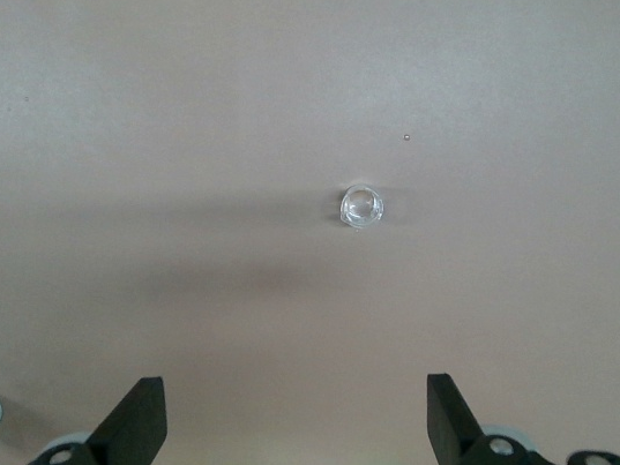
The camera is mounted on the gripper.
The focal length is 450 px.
the surface at (313,127) to the surface at (575,328) straight line (inches) = 18.0
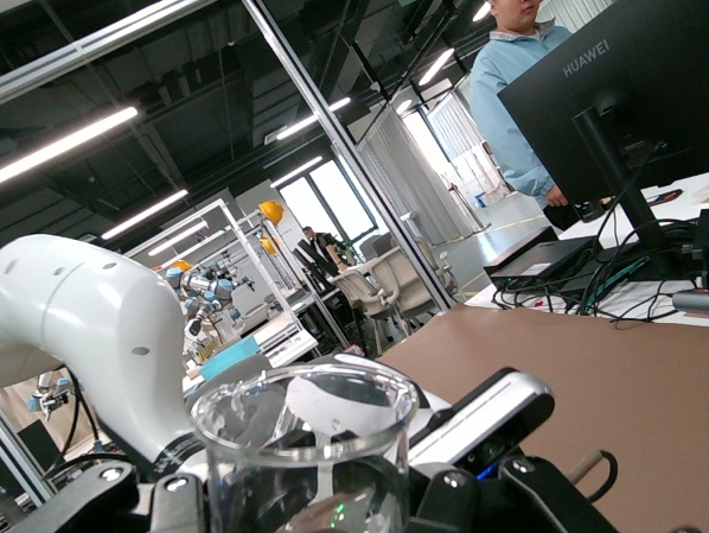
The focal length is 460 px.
the surface at (529,133) to the surface at (504,124) straight line (inches) = 19.9
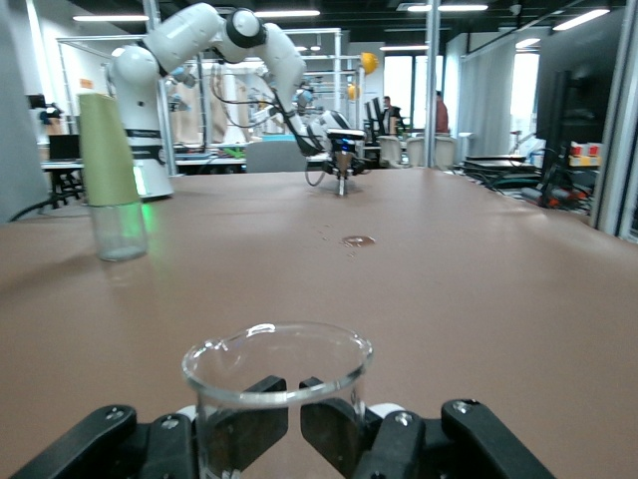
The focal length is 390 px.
the surface at (144,76) to the surface at (241,316) straight line (inches) = 32.6
